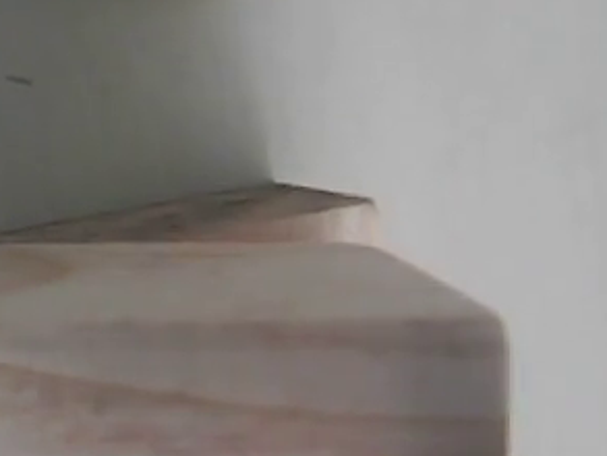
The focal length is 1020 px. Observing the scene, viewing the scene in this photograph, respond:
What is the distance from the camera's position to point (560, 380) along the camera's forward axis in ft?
0.882

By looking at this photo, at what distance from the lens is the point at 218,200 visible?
221 mm

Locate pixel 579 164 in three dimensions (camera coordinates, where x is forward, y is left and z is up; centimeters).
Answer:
(26.5, -6.7, 1.5)

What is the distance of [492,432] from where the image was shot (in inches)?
3.73

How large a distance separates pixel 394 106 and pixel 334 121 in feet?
0.050

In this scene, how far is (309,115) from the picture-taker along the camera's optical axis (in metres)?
0.247

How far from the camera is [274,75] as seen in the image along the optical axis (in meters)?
0.245

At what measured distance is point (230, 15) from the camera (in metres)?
0.241

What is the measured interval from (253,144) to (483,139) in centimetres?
5.7

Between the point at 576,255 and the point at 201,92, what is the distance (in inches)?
4.04

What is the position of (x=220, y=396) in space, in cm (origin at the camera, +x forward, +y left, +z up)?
(8.9, 0.7, -1.5)

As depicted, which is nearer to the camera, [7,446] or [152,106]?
[7,446]

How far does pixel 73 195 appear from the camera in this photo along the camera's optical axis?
0.769ft

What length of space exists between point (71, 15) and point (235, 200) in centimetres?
6.0

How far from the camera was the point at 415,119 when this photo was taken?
25.4cm

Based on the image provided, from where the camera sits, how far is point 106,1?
23.4 cm

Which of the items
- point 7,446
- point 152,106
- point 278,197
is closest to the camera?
point 7,446

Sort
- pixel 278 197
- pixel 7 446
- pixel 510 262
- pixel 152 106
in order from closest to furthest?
pixel 7 446 → pixel 278 197 → pixel 152 106 → pixel 510 262

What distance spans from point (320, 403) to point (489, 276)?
177 mm

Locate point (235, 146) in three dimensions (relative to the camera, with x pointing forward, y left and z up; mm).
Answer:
(244, 16, 20)

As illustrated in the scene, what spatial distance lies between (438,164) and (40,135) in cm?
9.6

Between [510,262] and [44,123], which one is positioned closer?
[44,123]

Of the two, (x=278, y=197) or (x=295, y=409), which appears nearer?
(x=295, y=409)
